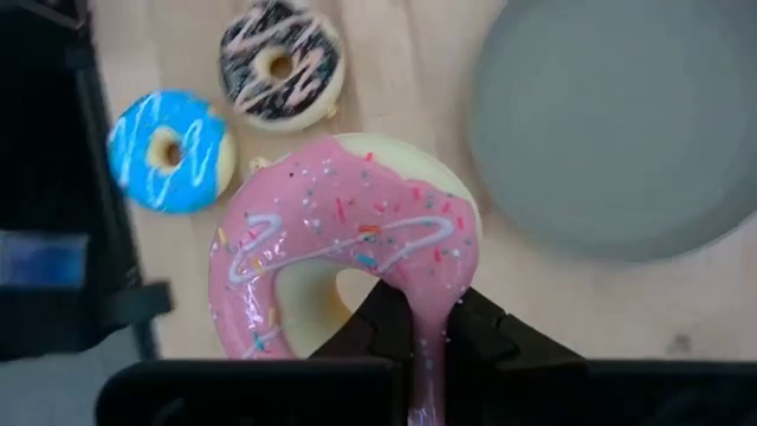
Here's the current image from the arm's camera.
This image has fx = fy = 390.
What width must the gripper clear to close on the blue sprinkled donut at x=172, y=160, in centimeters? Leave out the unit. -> 7.9
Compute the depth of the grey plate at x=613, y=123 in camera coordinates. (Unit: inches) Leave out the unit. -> 9.7
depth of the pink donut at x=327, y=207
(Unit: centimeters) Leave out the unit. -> 8.9
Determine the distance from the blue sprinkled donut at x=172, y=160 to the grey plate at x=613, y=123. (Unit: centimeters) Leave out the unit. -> 29.7
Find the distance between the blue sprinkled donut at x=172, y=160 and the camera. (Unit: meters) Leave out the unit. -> 0.266
